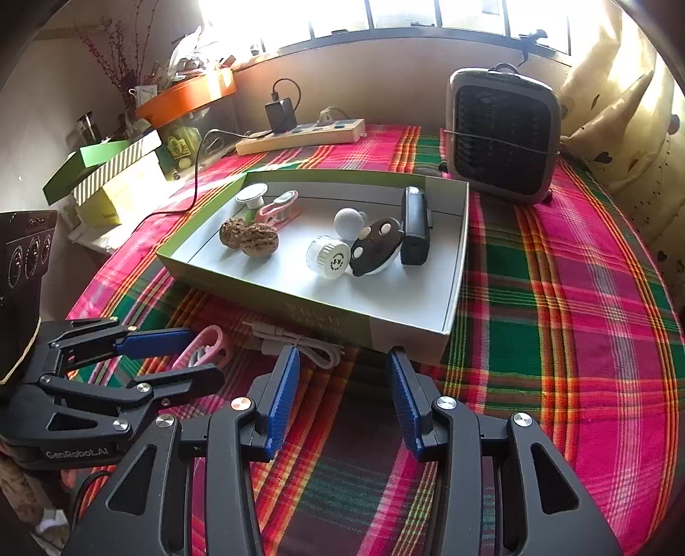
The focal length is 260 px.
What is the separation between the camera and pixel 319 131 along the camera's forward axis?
0.392 m

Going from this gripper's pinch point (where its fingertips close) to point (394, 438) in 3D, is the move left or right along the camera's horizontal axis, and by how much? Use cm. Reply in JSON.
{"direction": "right", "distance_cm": 2.6}

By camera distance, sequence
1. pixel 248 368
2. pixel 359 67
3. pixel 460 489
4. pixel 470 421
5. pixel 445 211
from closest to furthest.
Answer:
pixel 460 489
pixel 470 421
pixel 248 368
pixel 445 211
pixel 359 67

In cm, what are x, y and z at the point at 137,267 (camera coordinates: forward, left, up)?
(26.0, 25.7, 2.4)

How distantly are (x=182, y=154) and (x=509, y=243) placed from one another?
70.0 centimetres

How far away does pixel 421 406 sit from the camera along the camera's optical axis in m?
0.075

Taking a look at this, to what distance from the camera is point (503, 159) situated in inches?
7.53

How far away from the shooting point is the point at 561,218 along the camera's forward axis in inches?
7.87

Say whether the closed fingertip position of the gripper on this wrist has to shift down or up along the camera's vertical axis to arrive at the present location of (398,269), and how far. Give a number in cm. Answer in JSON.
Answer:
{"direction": "up", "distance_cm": 4.9}

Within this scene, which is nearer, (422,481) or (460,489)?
(460,489)

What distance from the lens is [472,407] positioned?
0.114 m

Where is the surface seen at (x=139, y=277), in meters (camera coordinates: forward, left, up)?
(0.245, 0.236, 0.011)

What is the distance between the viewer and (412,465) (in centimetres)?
10.2

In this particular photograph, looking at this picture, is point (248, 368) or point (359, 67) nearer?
point (248, 368)

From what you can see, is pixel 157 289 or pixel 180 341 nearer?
pixel 180 341

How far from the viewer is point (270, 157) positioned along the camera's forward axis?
0.414 meters

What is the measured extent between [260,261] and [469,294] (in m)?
0.164

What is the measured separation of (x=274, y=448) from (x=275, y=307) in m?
0.098

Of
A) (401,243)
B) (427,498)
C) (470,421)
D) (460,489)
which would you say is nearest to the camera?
(460,489)

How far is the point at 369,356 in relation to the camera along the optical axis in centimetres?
14.5

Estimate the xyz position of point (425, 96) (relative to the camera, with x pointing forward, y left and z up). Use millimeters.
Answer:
(409, -170, 384)

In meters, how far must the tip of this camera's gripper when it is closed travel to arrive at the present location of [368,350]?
0.024

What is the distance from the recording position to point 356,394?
5.20 inches

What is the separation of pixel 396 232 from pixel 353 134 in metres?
0.305

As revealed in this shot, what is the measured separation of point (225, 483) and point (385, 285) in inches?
5.93

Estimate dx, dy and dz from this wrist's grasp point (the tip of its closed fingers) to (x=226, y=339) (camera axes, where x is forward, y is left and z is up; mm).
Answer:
(23, 73, 4)

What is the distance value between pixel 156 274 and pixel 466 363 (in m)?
0.300
